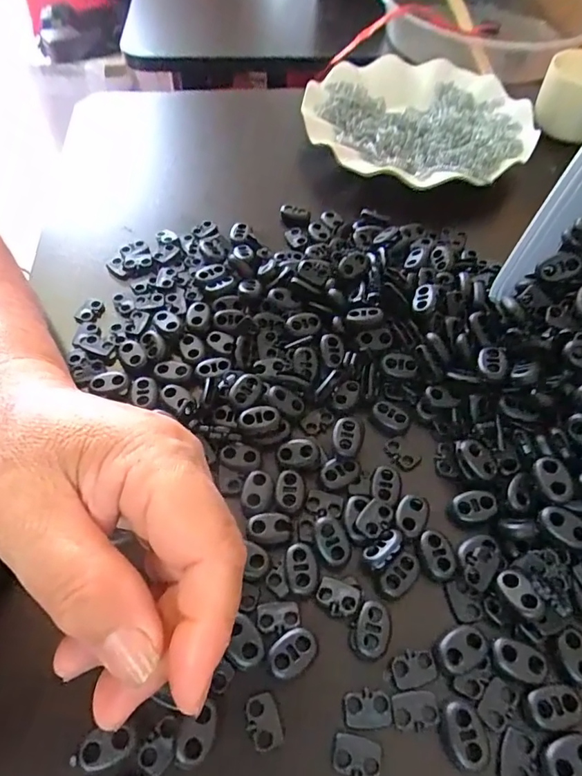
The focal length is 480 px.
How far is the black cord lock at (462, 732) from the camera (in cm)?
17.7
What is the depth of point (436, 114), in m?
0.385
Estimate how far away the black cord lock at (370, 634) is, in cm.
19.4
